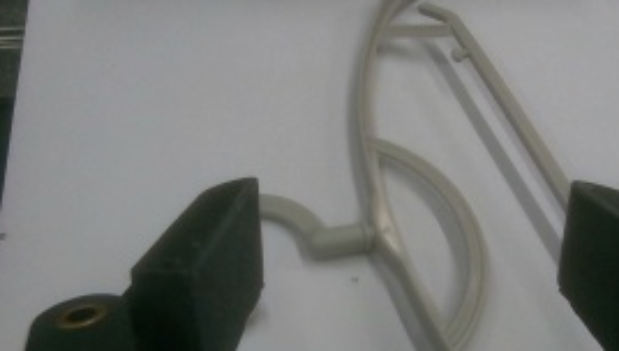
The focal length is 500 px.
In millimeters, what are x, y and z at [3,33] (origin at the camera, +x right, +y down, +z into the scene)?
(-742, -348, 1318)

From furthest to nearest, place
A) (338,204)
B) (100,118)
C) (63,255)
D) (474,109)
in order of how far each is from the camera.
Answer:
1. (474,109)
2. (100,118)
3. (338,204)
4. (63,255)

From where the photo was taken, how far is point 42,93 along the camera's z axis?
280mm

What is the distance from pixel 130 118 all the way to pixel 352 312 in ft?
0.506

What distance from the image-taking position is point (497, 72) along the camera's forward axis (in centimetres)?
31.5

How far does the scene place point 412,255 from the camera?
23.1cm

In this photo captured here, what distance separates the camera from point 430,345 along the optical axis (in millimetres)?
203

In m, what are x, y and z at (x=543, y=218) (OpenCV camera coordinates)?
(0.123, 0.023, 0.251)

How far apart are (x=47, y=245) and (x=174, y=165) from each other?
0.065 meters

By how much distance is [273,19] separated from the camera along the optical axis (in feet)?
1.130

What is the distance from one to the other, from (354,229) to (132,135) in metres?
0.125

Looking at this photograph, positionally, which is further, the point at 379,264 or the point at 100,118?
the point at 100,118

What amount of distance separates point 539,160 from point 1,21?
144.9 centimetres

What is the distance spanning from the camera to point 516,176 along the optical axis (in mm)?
269

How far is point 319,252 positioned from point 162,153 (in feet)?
0.318

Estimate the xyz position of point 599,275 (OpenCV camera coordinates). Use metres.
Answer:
(0.051, 0.018, 0.083)

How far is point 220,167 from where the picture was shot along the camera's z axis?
25.6cm

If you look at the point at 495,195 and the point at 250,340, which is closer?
the point at 250,340

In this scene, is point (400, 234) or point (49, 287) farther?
point (400, 234)

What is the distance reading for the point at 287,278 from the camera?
218mm

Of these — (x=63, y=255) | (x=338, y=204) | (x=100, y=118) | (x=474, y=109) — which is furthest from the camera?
(x=474, y=109)

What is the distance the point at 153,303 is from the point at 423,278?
0.173 meters

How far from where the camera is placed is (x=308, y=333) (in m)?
0.203
